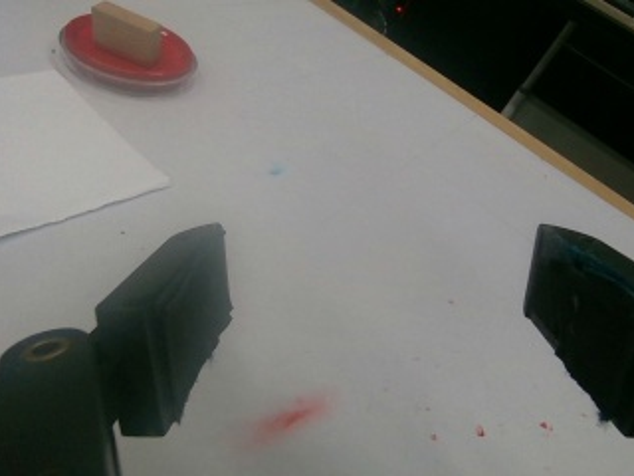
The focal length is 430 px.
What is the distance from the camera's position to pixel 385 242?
0.26 metres

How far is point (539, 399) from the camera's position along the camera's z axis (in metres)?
0.21

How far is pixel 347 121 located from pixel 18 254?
236mm

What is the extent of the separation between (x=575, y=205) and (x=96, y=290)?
0.38m

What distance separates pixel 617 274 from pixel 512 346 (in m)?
0.18

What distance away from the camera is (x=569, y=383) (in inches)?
8.89

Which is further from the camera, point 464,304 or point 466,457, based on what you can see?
point 464,304

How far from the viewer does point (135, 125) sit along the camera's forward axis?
10.01 inches

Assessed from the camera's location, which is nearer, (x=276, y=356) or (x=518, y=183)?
(x=276, y=356)

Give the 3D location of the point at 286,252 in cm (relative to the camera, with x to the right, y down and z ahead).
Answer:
(-1.6, 0.8, 22.5)

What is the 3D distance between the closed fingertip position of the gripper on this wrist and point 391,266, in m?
0.14

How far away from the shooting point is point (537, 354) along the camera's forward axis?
23.4 cm

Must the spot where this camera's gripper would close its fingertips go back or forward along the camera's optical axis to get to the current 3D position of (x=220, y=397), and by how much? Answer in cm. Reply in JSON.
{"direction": "forward", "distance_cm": 5.4}

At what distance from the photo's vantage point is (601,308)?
72mm

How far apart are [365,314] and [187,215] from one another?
10.2cm

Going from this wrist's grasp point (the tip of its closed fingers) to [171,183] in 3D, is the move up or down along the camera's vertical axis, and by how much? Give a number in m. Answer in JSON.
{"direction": "up", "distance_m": 0.035}

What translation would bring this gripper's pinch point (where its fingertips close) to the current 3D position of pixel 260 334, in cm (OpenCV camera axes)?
(-4.0, 3.5, 7.7)

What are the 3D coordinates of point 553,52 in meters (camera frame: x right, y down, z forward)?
(0.806, -0.631, 1.408)

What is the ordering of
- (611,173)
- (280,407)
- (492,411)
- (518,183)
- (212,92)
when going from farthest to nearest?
1. (611,173)
2. (518,183)
3. (212,92)
4. (492,411)
5. (280,407)

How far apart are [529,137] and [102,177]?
0.46m

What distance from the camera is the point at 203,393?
164 mm

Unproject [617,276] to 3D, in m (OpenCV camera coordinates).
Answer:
(0.051, 0.007, 0.069)

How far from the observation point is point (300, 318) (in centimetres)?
20.0

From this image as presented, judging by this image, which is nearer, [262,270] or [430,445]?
[430,445]

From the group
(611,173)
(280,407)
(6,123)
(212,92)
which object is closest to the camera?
(280,407)

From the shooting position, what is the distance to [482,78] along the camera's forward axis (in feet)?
5.39
